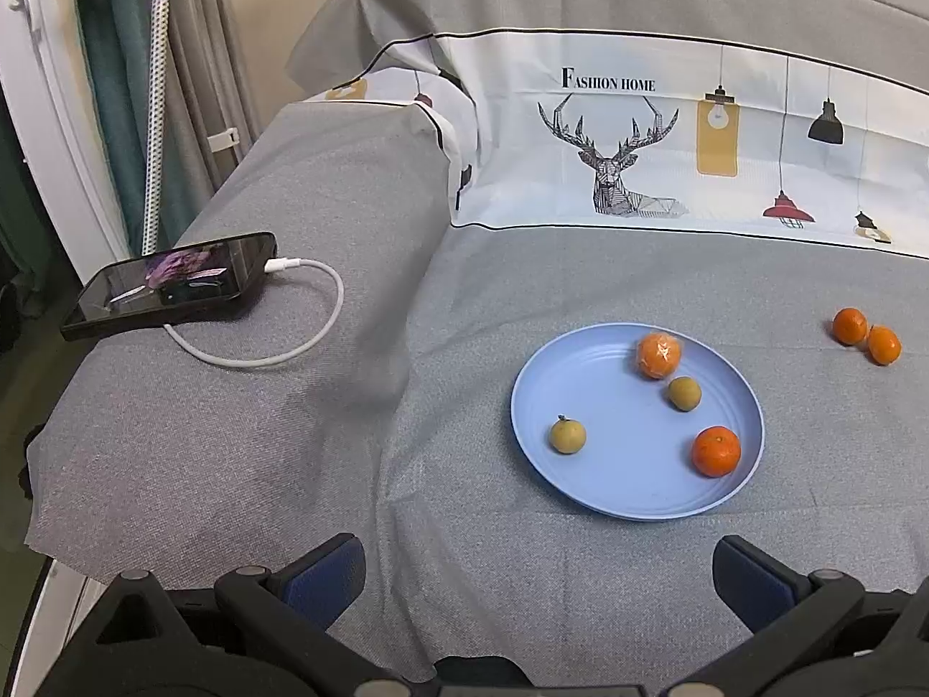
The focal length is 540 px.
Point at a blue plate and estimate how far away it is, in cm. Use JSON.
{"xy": [631, 470], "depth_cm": 39.2}
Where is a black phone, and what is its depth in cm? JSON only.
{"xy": [204, 279], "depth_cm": 27.2}
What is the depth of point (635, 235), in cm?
61.9
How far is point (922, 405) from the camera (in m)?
0.43
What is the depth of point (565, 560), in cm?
34.7
